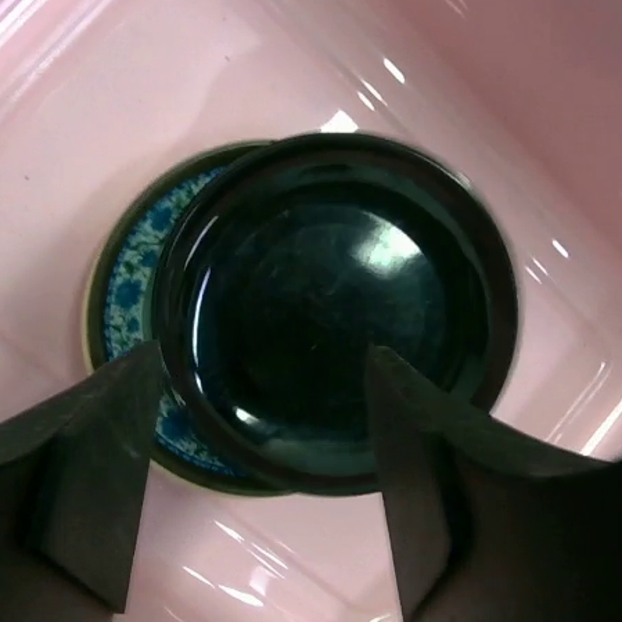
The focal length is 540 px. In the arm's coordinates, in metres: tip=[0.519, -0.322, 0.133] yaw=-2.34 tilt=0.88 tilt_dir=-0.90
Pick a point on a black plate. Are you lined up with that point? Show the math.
Black plate: at (330, 244)
Where the gripper would land if lowered straight down: (246, 338)
Offset right in the picture ≈ 0.033 m
Offset up in the picture ≈ 0.036 m
Picture right, in the arm's axes = (cos(yaw), sin(yaw)) = (cos(-2.34), sin(-2.34)) = (-0.696, -0.718)
Picture up, in the arm's axes = (-sin(yaw), cos(yaw)) = (0.718, -0.696)
Move = offset right * picture right + offset up * picture up = 0.033 * (-0.696, -0.718) + 0.036 * (0.718, -0.696) = (0.003, -0.049) m
Target = tip + move = (0.519, -0.322) + (0.003, -0.049) = (0.522, -0.371) m
Length of the move = sqrt(0.003^2 + (-0.049)^2) = 0.049 m
Lined up (within 0.02 m)? 0.049 >= 0.02, so no
